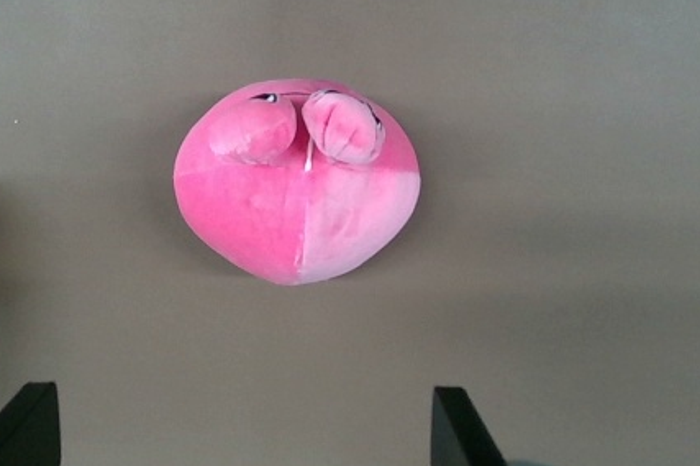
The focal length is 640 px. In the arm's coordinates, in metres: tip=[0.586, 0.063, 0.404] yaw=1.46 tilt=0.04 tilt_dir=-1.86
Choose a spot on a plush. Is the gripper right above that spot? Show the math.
Plush: at (295, 176)
Going straight down, the gripper lands at: (290, 216)
Error right in the picture ≈ 0.004 m
Error up in the picture ≈ 0.029 m
Picture right, in the arm's axes = (cos(yaw), sin(yaw)) = (cos(1.46), sin(1.46)) = (0.111, 0.994)
Picture up, in the arm's axes = (-sin(yaw), cos(yaw)) = (-0.994, 0.111)
Move = error right * picture right + error up * picture up = 0.004 * (0.111, 0.994) + 0.029 * (-0.994, 0.111) = (-0.028, 0.007) m
New position = tip + move = (0.586, 0.063) + (-0.028, 0.007) = (0.558, 0.070) m
Distance to move = sqrt((-0.028)^2 + 0.007^2) = 0.029 m
Lined up (within 0.02 m)? 0.029 >= 0.02, so no
